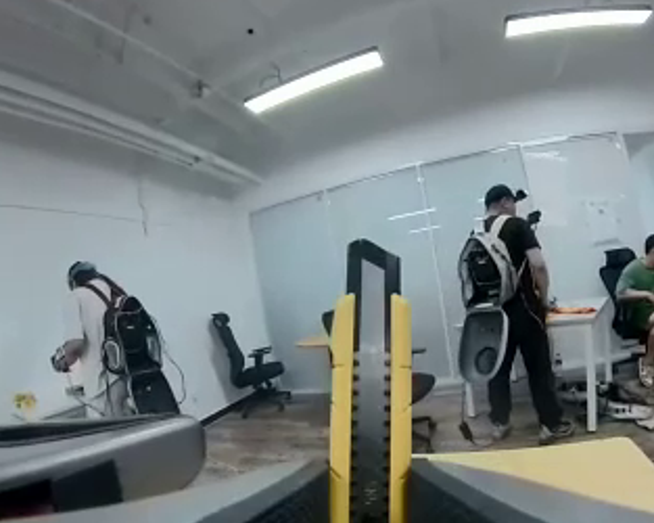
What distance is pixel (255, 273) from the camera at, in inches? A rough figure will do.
Roughly 164 in
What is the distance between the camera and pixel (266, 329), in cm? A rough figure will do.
Roughly 404 cm
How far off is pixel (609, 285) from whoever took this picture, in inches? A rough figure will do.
Roughly 90 in
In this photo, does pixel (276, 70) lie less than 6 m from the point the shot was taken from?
Yes
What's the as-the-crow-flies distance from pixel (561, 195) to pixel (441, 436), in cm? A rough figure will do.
Roughly 267 cm
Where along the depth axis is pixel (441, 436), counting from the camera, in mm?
Roughly 1969 mm
